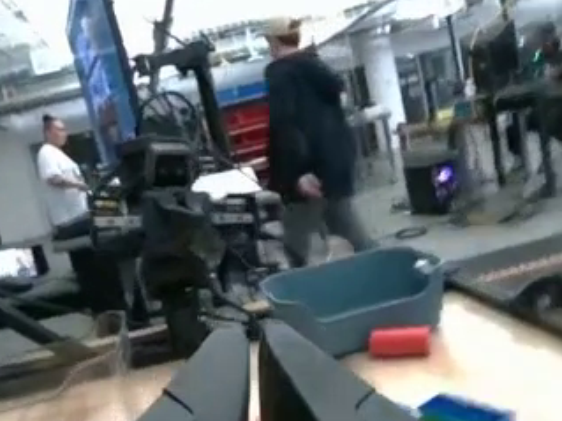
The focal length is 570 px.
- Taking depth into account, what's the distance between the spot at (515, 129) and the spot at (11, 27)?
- 4.40 m
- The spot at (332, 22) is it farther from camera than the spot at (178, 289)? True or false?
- True
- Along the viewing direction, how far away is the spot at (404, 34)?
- 5.54 m
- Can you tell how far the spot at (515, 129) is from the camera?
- 5.43 m
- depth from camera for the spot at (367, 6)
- 5.19 m
